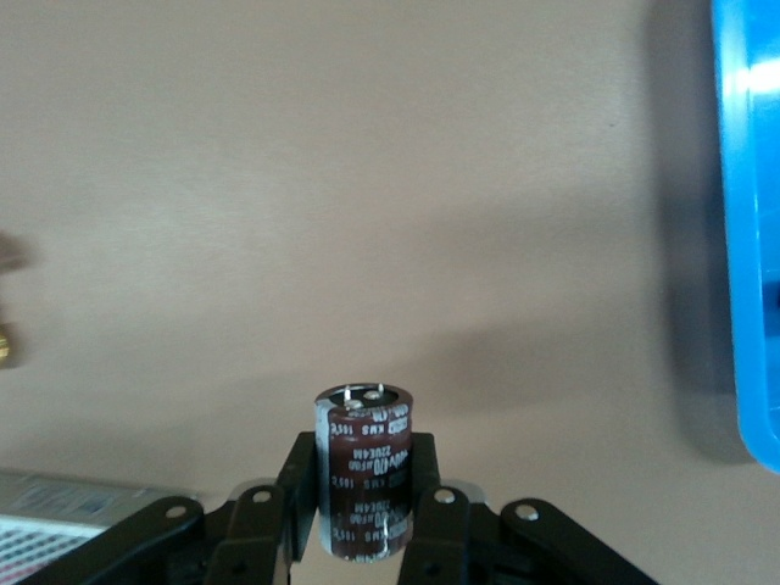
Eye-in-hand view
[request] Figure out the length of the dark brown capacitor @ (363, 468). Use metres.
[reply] 0.05
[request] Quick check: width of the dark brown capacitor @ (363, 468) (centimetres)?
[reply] 3
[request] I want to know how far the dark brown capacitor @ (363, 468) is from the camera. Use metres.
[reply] 0.13
